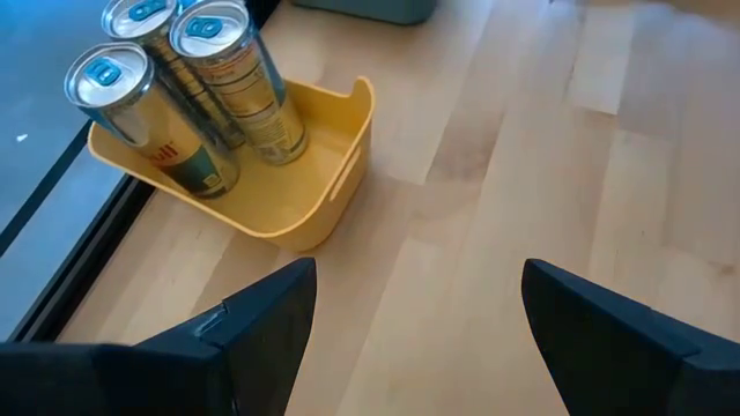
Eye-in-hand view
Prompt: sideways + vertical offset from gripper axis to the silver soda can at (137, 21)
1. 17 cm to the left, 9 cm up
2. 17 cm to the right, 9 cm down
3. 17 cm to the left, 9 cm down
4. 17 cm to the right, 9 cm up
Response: 1. 17 cm to the left, 9 cm up

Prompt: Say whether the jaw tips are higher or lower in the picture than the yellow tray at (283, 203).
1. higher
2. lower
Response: 2. lower

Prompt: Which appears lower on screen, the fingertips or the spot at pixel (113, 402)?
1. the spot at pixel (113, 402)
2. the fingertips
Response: 1. the spot at pixel (113, 402)

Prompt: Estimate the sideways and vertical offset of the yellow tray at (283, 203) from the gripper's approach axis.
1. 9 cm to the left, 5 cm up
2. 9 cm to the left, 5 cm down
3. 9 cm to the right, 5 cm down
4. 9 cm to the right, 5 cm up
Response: 2. 9 cm to the left, 5 cm down

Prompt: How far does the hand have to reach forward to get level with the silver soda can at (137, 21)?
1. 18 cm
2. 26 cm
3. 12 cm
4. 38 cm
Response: 1. 18 cm

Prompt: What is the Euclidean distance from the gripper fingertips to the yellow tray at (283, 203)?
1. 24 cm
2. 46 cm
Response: 1. 24 cm

